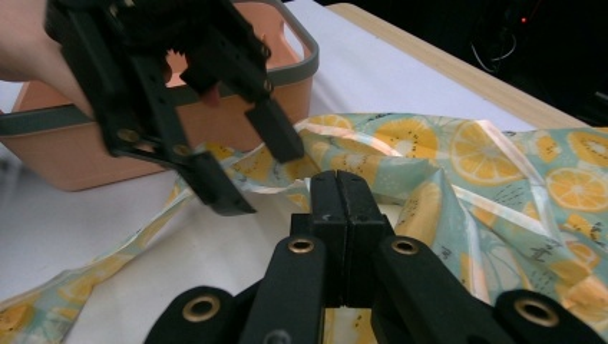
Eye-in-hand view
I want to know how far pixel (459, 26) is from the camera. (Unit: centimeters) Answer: About 126.0 cm from the camera.
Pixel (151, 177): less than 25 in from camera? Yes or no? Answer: yes
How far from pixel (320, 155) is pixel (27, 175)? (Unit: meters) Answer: I'd say 0.275 m.
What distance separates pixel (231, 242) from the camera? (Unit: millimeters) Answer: I'd say 243 mm.
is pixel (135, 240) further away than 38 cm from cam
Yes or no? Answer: no
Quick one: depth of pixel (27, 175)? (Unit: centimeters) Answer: About 29.0 cm from the camera.
